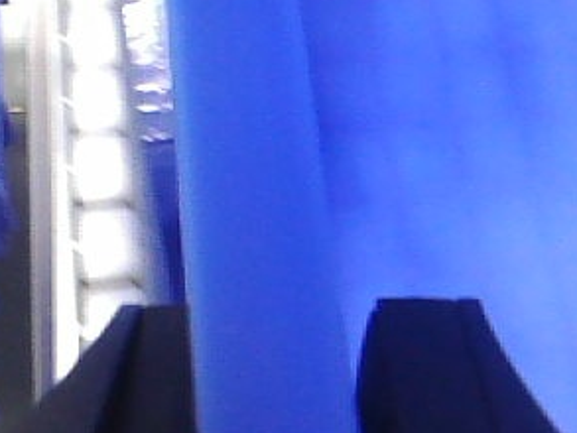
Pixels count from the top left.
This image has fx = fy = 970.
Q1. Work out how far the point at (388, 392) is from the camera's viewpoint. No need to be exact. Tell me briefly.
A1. Depth: 9 cm.

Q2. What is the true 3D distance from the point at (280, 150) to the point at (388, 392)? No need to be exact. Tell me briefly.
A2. Best guess: 3 cm.

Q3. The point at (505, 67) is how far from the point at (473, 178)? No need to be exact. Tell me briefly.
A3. Close to 4 cm.

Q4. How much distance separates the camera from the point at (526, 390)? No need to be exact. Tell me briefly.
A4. 9 cm or so.

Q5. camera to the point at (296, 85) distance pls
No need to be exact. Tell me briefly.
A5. I'd say 11 cm.

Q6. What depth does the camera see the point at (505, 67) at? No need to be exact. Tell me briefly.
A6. The depth is 29 cm.

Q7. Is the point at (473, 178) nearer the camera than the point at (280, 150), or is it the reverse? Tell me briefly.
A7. That would be the point at (280, 150).

